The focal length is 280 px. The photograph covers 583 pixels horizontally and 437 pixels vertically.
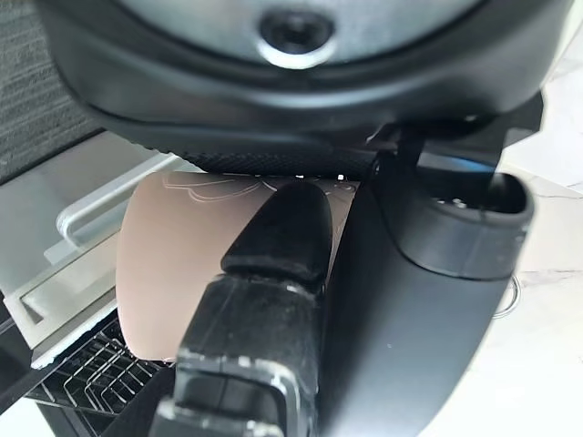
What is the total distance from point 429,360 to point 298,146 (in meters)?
0.059

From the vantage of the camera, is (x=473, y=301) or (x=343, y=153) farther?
(x=343, y=153)

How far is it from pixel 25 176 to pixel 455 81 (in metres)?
0.454

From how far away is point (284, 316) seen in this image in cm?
5.6

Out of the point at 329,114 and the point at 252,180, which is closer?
the point at 329,114

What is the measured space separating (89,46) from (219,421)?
0.222 feet

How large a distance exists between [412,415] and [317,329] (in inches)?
1.51

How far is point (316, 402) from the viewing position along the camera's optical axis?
2.95 inches

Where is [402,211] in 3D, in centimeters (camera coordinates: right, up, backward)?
(2.0, 0.3, -5.7)

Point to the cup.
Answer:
[174, 273]

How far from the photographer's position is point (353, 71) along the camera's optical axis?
4.8 centimetres

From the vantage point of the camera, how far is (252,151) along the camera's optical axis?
0.067 m

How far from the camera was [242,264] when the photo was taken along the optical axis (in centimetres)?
6.2

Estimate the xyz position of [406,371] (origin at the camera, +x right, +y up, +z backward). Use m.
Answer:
(0.025, -0.035, -0.067)

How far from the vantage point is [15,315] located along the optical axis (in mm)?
228

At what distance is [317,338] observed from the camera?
0.062 metres

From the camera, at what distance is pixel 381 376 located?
0.069 meters

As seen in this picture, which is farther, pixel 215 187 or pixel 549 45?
pixel 215 187
